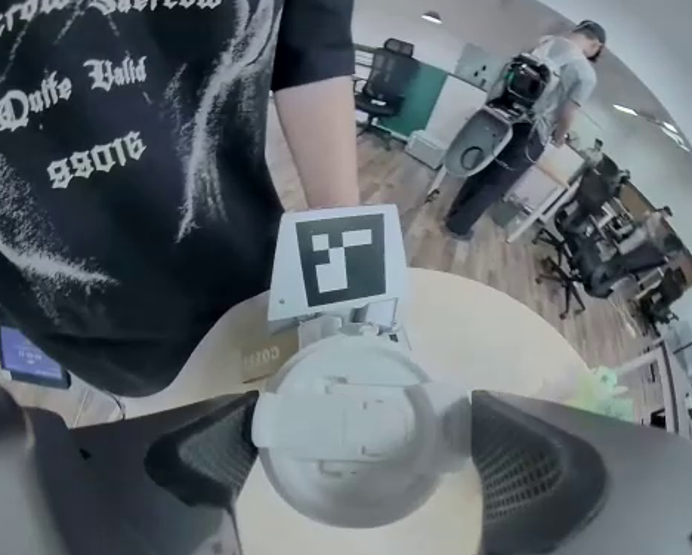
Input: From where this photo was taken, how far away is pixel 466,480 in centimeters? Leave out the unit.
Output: 20.2
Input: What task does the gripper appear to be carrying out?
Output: Handling a round white object
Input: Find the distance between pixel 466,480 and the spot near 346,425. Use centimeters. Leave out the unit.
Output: 29.2
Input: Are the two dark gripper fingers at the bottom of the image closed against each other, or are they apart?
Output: Open, with the fingers apart
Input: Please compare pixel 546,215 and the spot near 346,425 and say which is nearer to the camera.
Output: spot near 346,425
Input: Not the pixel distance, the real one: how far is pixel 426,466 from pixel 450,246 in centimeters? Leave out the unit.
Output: 180.4
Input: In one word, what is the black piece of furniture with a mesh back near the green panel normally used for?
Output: Sitting
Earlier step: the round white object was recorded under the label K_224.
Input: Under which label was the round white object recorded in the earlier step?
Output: The round white object was recorded under the label K_224.
